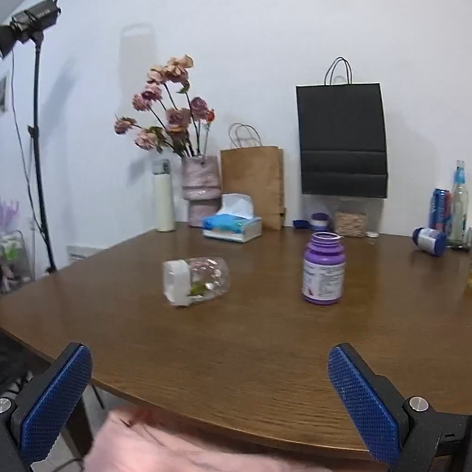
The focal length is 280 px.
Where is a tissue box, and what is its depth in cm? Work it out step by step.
Position in the image: (226, 227)
Edges: (203, 226), (261, 230)
Size in pixels = √((261 − 203)² + (230 − 226)²) = 58 px
Actual size ≈ 16.2 cm
Distance = focal length × actual size / size in pixels = 280 × 16.2 / 58 = 78.2 cm
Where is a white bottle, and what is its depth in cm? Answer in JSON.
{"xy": [162, 168], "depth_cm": 84.9}
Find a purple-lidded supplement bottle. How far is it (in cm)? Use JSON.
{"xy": [321, 283], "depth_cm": 38.6}
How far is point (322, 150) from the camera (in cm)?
69.6
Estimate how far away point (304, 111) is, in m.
0.685
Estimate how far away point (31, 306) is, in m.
0.433
